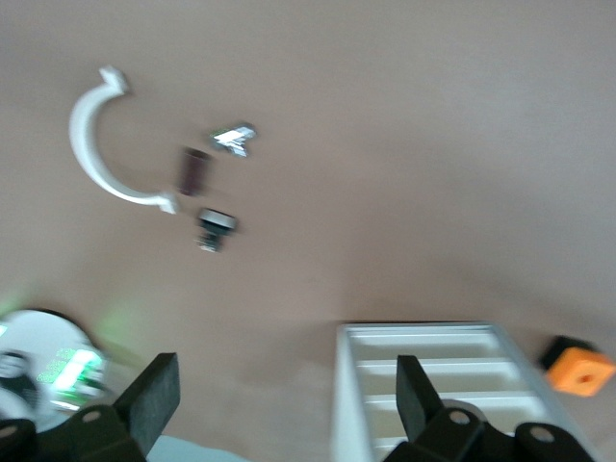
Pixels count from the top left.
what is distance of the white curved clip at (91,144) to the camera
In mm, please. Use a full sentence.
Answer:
The estimated depth of the white curved clip at (91,144) from the camera is 518 mm.
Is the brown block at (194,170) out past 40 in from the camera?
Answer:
Nope.
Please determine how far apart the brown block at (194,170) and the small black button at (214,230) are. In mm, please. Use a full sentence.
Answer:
Taking depth into account, the brown block at (194,170) and the small black button at (214,230) are 90 mm apart.
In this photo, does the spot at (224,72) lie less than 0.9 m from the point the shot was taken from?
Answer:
Yep.
